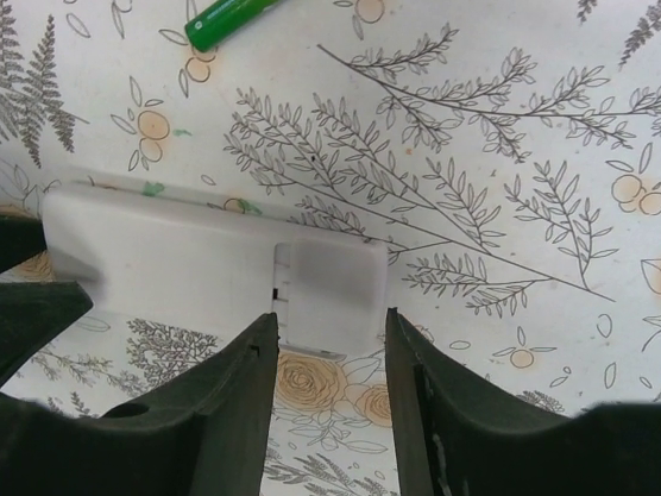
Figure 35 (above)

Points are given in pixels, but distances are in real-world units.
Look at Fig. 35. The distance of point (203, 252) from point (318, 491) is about 0.158 metres.
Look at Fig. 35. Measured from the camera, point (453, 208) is 0.168 metres away.
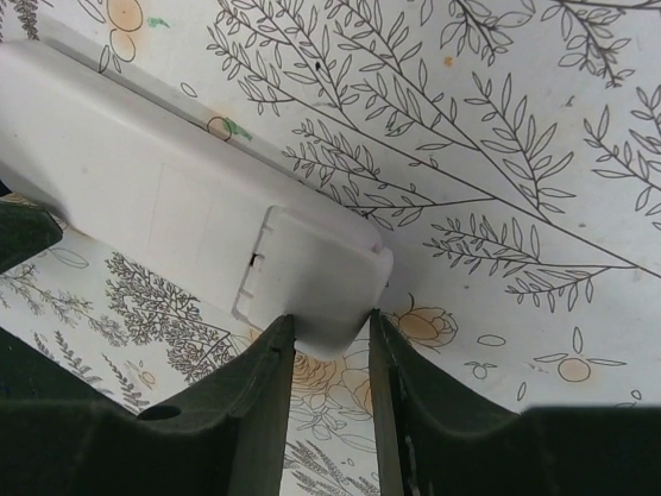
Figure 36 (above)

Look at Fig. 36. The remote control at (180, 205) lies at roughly 0.142 metres from the camera.
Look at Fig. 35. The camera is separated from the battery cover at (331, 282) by 0.177 metres.
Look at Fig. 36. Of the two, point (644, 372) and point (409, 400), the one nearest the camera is point (409, 400).
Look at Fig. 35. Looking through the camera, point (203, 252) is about 0.178 metres away.
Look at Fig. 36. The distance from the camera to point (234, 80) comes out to 0.137 metres.
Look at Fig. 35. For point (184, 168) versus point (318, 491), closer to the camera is point (184, 168).
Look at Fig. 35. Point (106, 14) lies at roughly 0.165 metres from the camera.
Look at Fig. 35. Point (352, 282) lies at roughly 0.176 metres from the camera.
